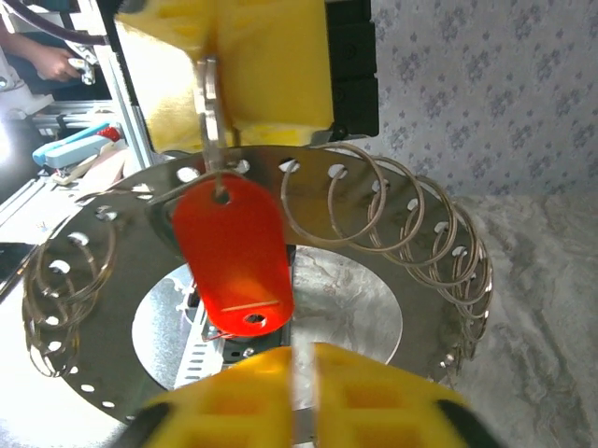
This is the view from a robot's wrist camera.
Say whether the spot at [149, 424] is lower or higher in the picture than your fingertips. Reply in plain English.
In the picture, the spot at [149, 424] appears lower than the fingertips.
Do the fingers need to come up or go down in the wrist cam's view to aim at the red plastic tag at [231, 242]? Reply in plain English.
I'd say up.
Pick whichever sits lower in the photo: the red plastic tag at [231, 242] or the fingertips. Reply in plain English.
In the photo, the fingertips appear lower than the red plastic tag at [231, 242].
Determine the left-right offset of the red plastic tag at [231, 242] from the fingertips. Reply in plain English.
Maybe 0.6 in to the left.
